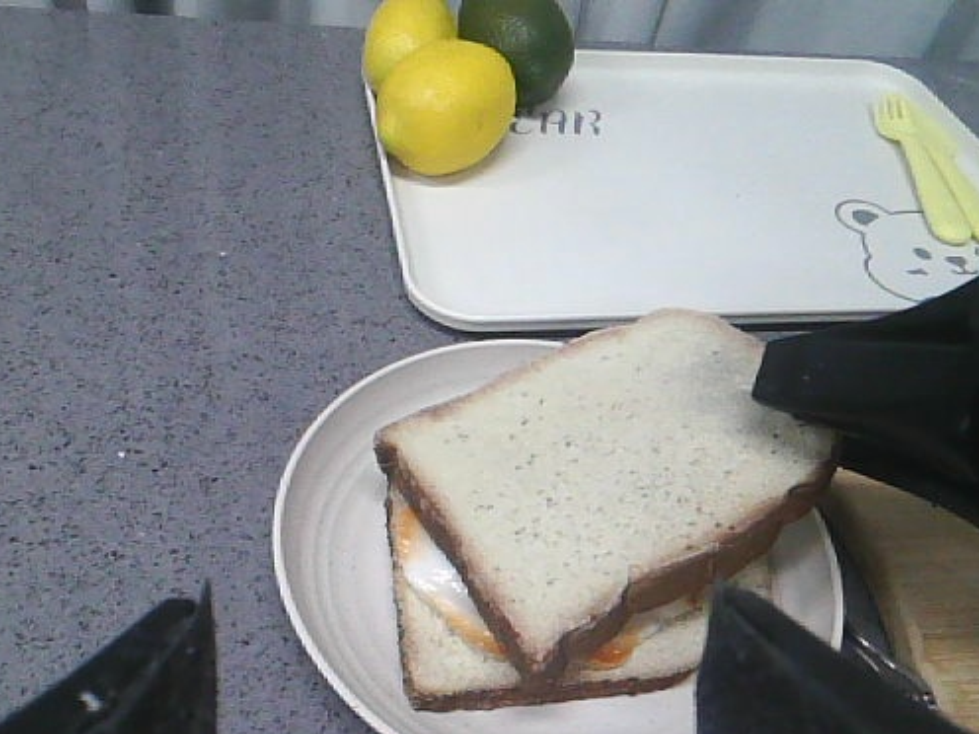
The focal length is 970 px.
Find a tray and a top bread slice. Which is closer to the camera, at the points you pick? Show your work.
Tray: pixel (731, 186), depth ≈ 56.0 cm
Top bread slice: pixel (616, 474), depth ≈ 31.7 cm
Compare the depths: 31.7 < 56.0
Closer: top bread slice
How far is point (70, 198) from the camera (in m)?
0.485
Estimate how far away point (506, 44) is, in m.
0.547
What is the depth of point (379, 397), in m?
0.381
